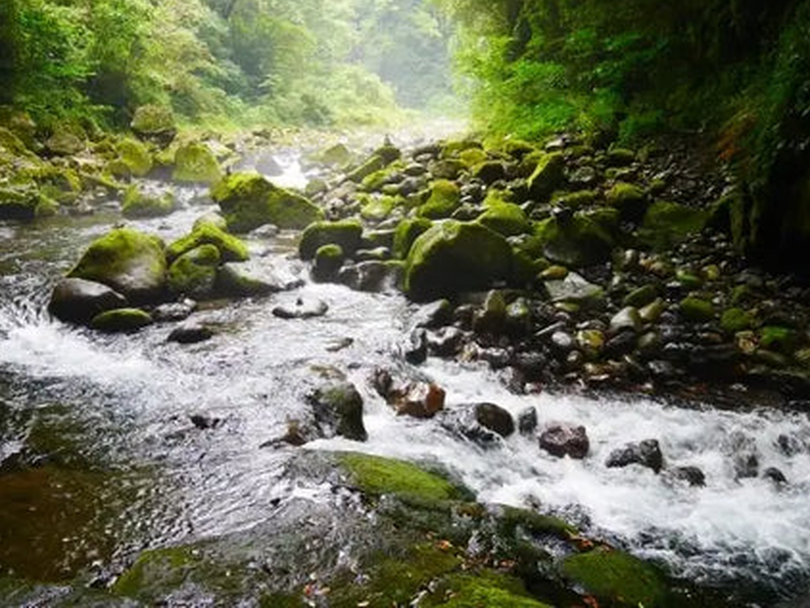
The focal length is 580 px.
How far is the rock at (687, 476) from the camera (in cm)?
438.3
